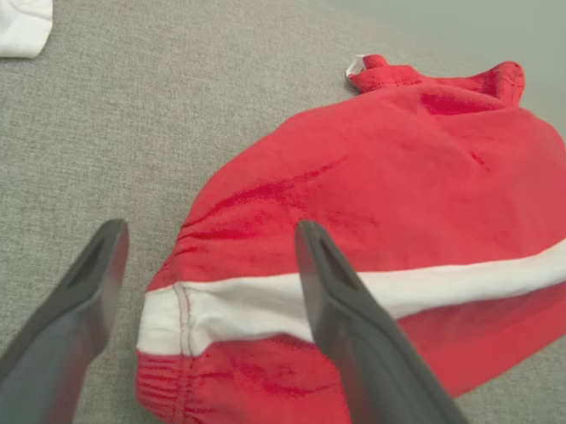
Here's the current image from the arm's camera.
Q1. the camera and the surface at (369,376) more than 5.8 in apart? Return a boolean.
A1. False

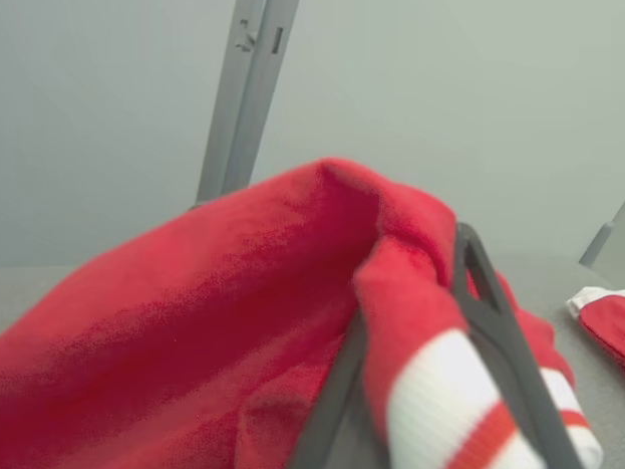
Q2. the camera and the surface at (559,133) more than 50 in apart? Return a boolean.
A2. False

